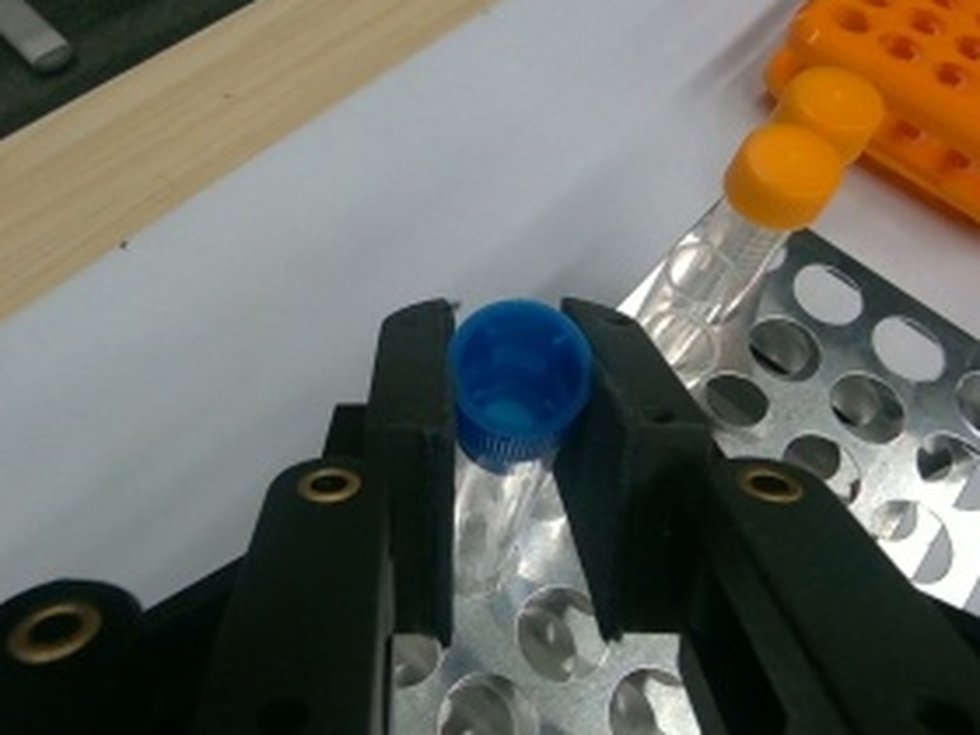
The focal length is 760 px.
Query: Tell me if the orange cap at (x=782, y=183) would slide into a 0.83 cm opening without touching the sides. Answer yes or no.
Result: no
